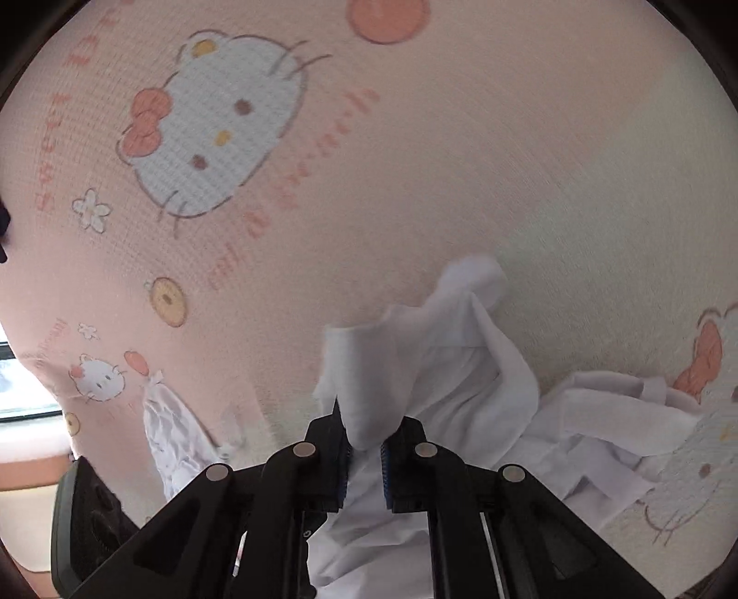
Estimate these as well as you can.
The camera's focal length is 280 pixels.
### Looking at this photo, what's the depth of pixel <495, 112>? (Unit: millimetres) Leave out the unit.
132

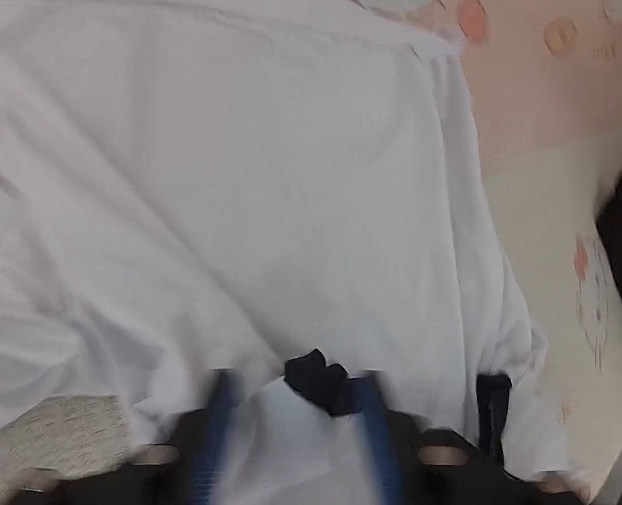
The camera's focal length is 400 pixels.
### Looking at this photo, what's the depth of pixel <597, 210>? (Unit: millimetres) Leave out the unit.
416

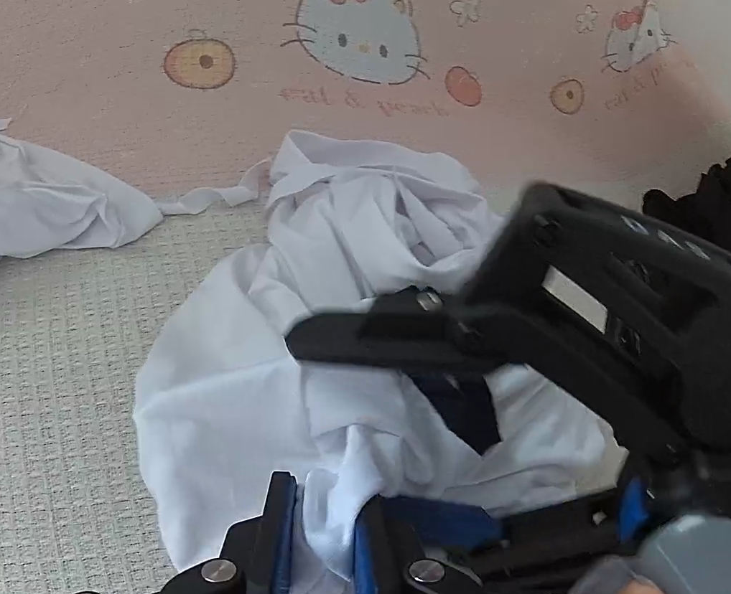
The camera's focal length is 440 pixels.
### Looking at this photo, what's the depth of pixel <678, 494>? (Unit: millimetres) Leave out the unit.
87

